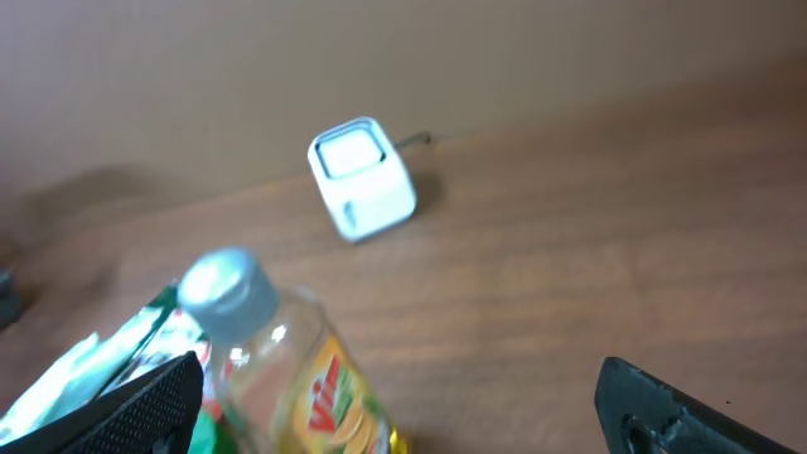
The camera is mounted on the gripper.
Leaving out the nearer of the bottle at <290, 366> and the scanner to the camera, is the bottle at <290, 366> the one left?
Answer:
no
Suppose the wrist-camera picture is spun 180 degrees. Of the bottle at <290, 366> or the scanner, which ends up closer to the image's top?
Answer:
the bottle
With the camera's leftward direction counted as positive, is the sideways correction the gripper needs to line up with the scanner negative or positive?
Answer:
positive
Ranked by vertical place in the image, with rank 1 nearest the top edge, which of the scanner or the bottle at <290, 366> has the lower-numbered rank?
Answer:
the scanner
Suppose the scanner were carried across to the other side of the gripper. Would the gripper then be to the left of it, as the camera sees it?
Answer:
yes
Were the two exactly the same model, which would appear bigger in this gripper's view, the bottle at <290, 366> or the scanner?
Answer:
the bottle
